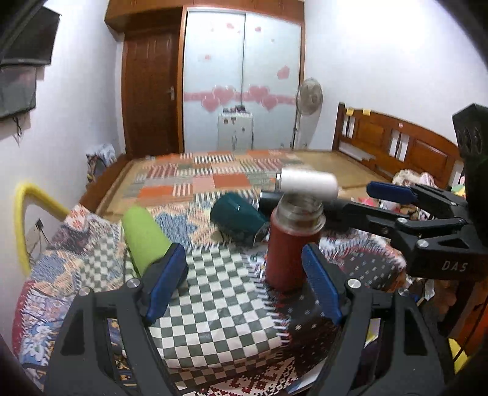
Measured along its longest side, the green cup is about 10 centimetres.
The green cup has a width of 7 centimetres.
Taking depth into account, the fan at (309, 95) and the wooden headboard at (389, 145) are 99 centimetres apart.
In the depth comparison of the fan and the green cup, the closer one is the green cup.
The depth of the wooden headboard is 111 centimetres.
